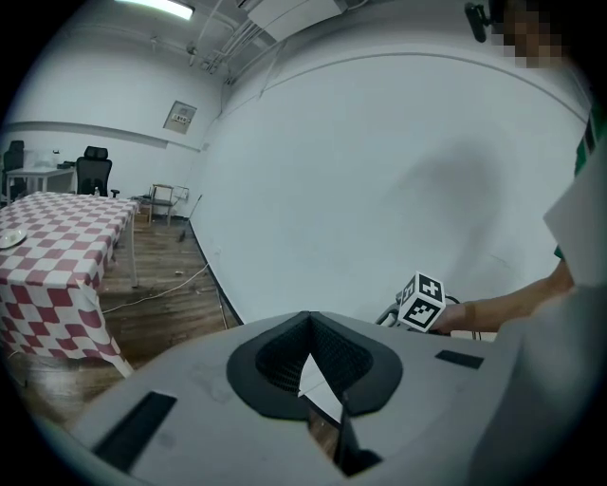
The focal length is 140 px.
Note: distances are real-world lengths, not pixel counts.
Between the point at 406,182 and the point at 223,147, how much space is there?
6.861 ft

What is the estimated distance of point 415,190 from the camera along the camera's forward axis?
0.435m

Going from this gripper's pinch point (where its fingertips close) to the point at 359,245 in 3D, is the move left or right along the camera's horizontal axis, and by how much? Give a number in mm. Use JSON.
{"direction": "right", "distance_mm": 203}

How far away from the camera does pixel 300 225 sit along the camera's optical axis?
0.738 metres

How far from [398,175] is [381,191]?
3.66 inches

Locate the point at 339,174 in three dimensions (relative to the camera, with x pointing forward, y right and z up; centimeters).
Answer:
(61.9, 14.7, 31.7)

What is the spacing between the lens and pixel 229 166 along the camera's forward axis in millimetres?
1315

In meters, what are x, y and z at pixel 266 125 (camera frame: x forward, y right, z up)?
(0.992, -0.346, 0.987)

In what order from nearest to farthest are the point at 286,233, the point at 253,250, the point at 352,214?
the point at 352,214
the point at 286,233
the point at 253,250

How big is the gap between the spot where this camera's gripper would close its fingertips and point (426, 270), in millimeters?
506

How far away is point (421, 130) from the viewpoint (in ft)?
1.301

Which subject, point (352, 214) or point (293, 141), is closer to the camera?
point (352, 214)

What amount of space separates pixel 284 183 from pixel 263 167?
0.988 ft

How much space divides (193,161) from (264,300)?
302.1cm

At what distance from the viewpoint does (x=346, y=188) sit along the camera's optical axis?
59.6cm

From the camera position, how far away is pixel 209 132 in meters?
2.072

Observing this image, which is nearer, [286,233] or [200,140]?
[286,233]

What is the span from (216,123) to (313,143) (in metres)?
2.753

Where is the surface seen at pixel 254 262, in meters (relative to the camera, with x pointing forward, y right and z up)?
(0.954, -0.361, -0.135)

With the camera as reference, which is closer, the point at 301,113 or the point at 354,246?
the point at 354,246

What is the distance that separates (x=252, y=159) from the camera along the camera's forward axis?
1.058 metres

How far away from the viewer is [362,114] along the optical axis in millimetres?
539

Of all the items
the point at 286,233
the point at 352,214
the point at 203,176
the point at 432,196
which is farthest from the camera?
the point at 203,176

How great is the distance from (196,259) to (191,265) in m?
0.153

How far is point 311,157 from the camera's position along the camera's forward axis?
2.339 ft

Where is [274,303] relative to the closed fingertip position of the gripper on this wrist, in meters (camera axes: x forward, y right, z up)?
(0.715, -0.205, -0.314)

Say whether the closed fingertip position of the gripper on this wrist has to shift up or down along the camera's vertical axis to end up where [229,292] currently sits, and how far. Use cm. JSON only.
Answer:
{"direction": "down", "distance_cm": 40.3}
